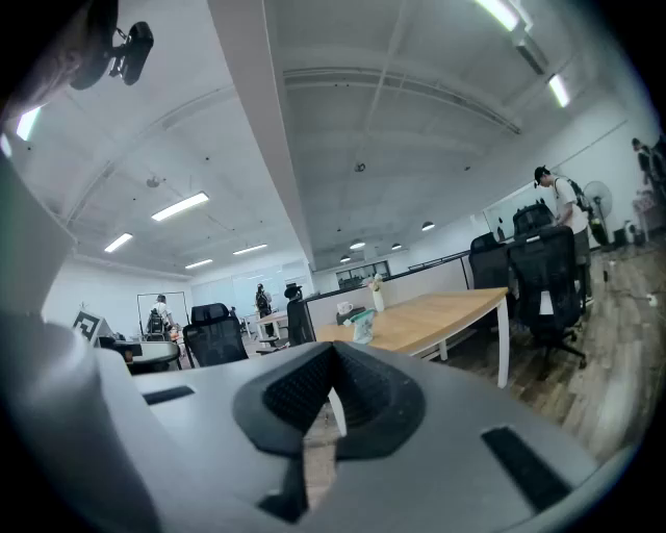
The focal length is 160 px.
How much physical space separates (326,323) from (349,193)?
376.1 centimetres

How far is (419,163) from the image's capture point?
128.21 inches

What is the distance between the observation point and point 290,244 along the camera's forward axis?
5.548m

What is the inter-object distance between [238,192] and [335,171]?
2.253 m

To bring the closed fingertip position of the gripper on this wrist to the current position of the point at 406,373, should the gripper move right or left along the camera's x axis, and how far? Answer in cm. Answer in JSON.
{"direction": "right", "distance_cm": 4.0}

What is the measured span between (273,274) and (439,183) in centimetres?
625.9

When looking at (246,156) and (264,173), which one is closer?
(246,156)

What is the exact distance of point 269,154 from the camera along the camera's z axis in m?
1.030

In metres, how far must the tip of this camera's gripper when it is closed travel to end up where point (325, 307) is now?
1.256

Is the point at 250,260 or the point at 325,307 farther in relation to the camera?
the point at 250,260

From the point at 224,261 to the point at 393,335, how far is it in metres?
6.218

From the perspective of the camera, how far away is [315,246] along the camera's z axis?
5.709m

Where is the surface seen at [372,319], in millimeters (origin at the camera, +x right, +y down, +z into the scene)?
(192, 272, 719)

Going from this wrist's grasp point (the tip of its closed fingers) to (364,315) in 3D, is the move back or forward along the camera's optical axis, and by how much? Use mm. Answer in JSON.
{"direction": "forward", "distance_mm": 587}

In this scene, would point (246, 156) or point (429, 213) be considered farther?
point (429, 213)

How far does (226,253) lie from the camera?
5.164 metres

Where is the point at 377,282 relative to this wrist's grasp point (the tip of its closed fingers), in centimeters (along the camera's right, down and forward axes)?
(37.3, 10.8, 113.4)

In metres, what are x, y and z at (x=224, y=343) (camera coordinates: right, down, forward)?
(-0.935, 0.693, 1.106)

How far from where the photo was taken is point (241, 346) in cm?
120.6

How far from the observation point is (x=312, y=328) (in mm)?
1282

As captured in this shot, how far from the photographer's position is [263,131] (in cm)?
81.9

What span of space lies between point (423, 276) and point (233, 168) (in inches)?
139.70

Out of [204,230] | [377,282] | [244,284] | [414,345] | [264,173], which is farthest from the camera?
[244,284]

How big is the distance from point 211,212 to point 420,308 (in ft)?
15.399

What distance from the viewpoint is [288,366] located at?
64mm

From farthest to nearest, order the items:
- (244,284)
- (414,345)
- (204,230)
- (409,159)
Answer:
(244,284) > (204,230) > (409,159) > (414,345)

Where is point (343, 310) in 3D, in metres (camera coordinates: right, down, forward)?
(0.092, 0.384, 1.220)
